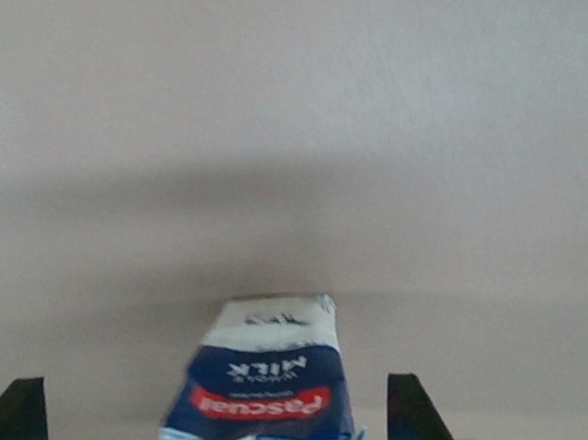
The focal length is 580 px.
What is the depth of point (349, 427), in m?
0.21
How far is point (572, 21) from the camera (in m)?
0.36
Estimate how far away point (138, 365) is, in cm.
40.6
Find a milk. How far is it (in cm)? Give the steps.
Pixel: (262, 419)
Opposite edges: (168, 413), (350, 413)
Span in the image = 350 − 168 = 182 px
Real span ≈ 7.0 cm
Depth = focal length × real span / span in the image = 580 × 7.0 / 182 = 22.3 cm
